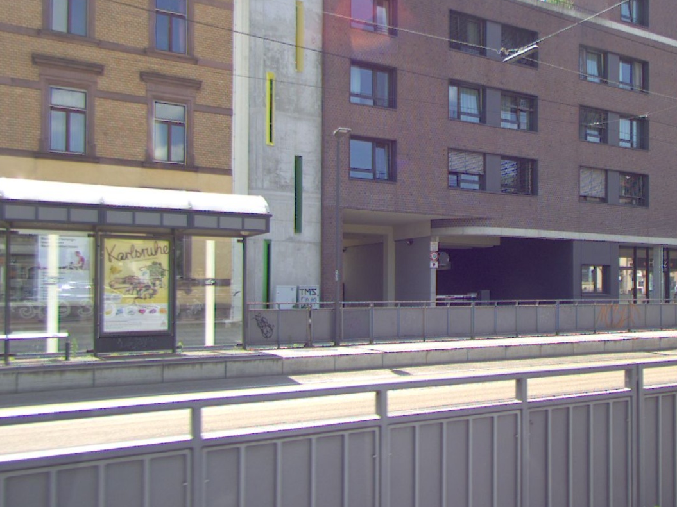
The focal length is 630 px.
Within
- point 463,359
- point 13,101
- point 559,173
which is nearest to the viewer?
point 463,359

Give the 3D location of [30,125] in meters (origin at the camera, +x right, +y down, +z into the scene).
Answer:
(-9.39, -3.79, 21.39)

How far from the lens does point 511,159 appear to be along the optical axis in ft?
93.4

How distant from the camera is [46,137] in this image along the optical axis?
72.1 ft

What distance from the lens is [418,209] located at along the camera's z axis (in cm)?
2679

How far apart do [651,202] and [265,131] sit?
20738mm

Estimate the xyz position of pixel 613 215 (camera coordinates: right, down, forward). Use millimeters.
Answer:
(13970, -1900, 30597)

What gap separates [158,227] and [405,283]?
19281 mm

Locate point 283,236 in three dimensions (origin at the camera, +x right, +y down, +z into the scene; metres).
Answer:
(-1.97, -0.59, 24.44)

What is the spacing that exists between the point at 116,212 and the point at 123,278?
6.64ft

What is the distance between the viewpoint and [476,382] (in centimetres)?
990

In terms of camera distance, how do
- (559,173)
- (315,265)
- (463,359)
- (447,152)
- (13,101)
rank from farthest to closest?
(559,173), (447,152), (315,265), (13,101), (463,359)

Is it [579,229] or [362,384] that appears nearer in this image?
[362,384]

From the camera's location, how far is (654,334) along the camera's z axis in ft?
50.4

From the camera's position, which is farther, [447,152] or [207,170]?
[447,152]

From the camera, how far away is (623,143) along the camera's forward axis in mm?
31125

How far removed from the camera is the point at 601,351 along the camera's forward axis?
14.0 meters

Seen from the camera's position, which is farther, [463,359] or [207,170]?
[207,170]

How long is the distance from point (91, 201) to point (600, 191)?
26.1 metres

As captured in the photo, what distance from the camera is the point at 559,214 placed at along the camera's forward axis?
96.0 feet

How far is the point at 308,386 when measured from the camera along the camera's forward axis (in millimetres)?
10108

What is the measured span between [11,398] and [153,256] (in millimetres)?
3976

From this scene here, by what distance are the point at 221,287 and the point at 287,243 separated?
2914mm
